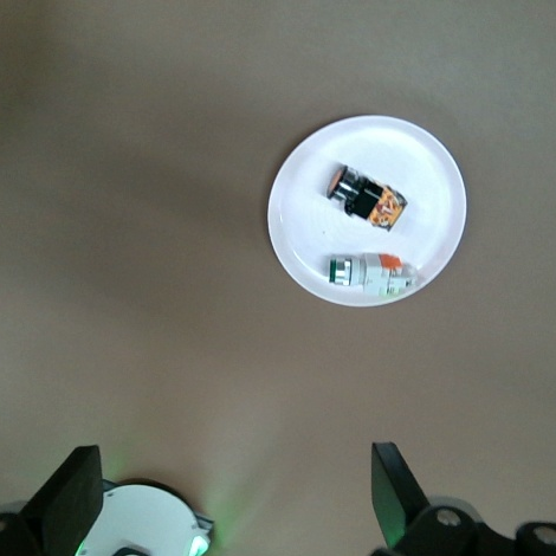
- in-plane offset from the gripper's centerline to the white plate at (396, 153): 13.2 cm to the right; 15.0 cm up
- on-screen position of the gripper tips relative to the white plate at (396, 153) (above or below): below
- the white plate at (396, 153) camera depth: 41.7 cm
